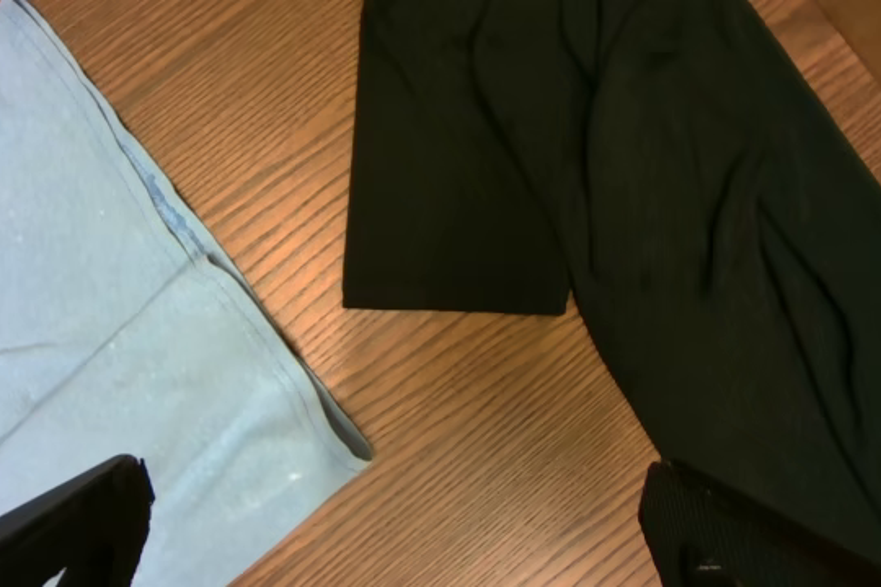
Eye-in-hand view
where's the dark cloth @ (604, 152) from the tool tip, lateral vertical and depth
Roughly is fine.
To get to the dark cloth @ (604, 152): 13 cm right, 1 cm up and 26 cm forward.

